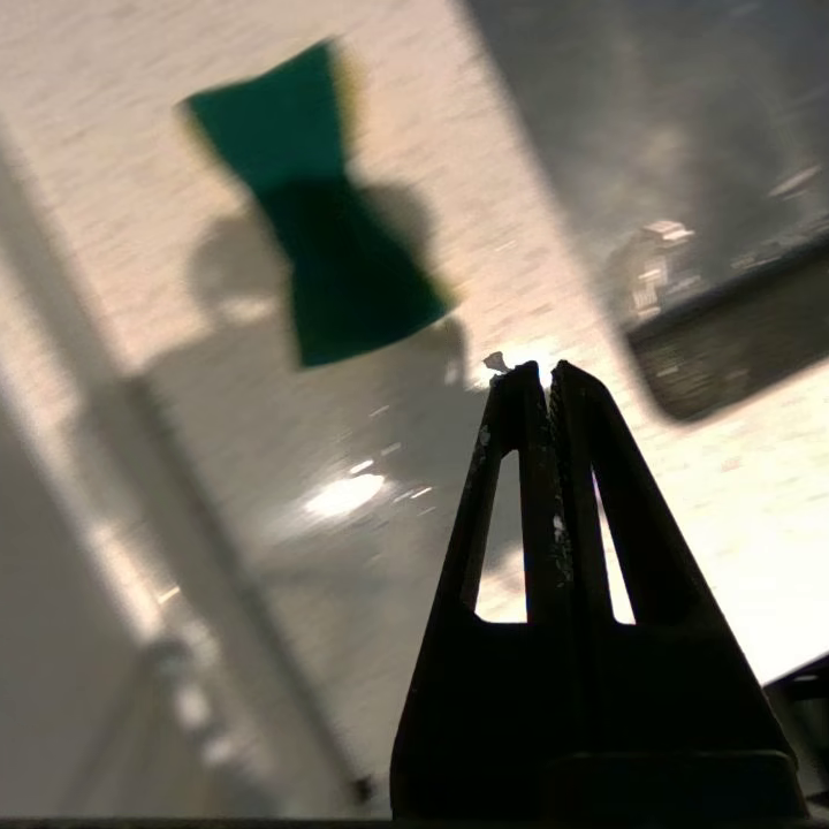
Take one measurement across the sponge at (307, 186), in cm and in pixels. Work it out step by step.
Physical size: about 9.7 cm
Edges: (259, 76), (378, 348)
Apparent size = sqrt((378 - 259)^2 + (348 - 76)^2) = 297 px
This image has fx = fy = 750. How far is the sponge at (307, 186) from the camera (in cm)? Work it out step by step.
Depth = focal length * physical size / apparent size = 750 * 9.7 / 297 = 24.5 cm
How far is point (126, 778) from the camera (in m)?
0.18
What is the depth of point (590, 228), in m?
0.46
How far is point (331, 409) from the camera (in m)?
0.26
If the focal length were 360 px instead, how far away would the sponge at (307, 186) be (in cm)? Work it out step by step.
Depth = focal length * physical size / apparent size = 360 * 9.7 / 297 = 11.8 cm
